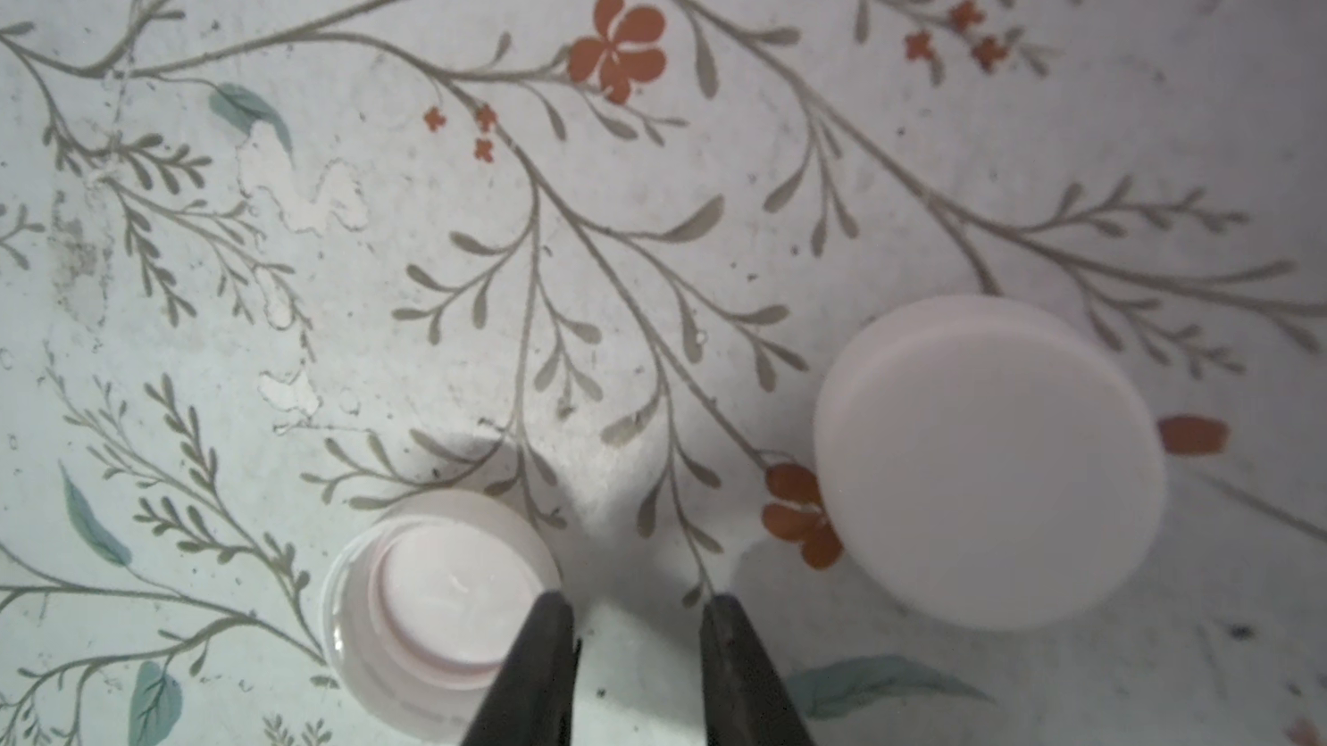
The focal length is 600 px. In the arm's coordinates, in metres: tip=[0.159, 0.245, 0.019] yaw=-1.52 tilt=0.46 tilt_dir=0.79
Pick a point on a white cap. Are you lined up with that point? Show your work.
White cap: at (992, 472)
Where the gripper would land: (656, 600)
Gap right in the picture: about 0.047 m
Gap up in the picture: about 0.032 m
Picture right, in the arm's axes = (cos(yaw), sin(yaw)) = (cos(-1.52), sin(-1.52)) = (0.051, -0.999)
Picture up, in the arm's axes = (-sin(yaw), cos(yaw)) = (0.999, 0.051)
Move = gap right * picture right + gap up * picture up = 0.047 * (0.051, -0.999) + 0.032 * (0.999, 0.051) = (0.034, -0.045) m
Target = tip + move = (0.159, 0.245) + (0.034, -0.045) = (0.193, 0.200) m
Distance to move = sqrt(0.034^2 + (-0.045)^2) = 0.056 m
Lined up (within 0.02 m)? 0.056 >= 0.02, so no
